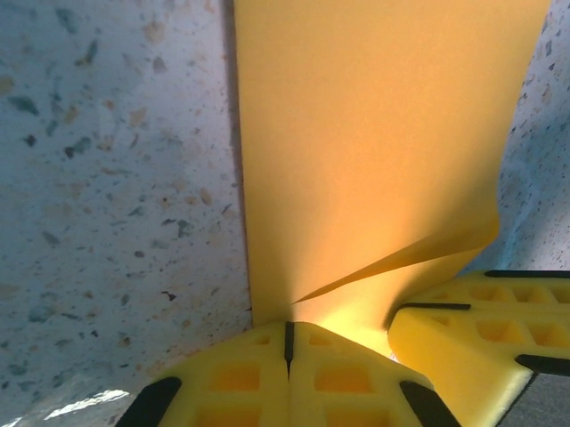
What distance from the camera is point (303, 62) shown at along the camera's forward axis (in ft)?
0.214

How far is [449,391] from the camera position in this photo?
0.099 meters

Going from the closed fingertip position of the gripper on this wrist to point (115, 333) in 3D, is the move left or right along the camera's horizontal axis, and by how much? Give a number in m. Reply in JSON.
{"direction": "left", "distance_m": 0.035}

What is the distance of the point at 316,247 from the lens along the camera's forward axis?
8.7cm

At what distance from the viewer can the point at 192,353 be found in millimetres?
80

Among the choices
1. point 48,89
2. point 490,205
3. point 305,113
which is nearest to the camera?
point 48,89

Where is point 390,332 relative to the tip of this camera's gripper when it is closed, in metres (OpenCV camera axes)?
(0.035, 0.006, 0.025)

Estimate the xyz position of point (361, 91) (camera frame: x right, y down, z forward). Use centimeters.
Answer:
(1.7, -2.6, 7.5)

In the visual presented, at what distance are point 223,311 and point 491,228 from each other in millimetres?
107

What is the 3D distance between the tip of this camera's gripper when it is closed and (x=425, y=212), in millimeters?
55

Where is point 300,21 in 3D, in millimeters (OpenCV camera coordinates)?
(3, -34, 62)

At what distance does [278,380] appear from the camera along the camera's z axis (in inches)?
2.46

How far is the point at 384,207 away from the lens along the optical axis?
0.309ft

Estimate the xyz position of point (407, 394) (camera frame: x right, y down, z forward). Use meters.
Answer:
(0.021, 0.031, 0.058)

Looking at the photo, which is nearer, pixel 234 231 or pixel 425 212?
pixel 234 231

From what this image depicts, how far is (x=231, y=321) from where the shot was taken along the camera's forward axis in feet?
0.270

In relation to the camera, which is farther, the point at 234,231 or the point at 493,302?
the point at 493,302

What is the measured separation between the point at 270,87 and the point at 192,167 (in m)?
0.020

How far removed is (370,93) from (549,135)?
0.094 metres

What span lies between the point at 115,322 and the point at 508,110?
123 millimetres

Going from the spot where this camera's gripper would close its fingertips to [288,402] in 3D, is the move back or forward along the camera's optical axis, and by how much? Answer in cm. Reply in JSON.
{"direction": "back", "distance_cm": 3.6}

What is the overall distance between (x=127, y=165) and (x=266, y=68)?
29 mm

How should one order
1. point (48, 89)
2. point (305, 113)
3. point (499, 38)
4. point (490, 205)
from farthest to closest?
1. point (490, 205)
2. point (499, 38)
3. point (305, 113)
4. point (48, 89)

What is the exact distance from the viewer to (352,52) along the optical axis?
0.229 feet

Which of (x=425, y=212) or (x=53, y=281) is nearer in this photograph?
(x=53, y=281)

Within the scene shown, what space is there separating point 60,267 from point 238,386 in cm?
4.1

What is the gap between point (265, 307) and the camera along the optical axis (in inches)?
3.38
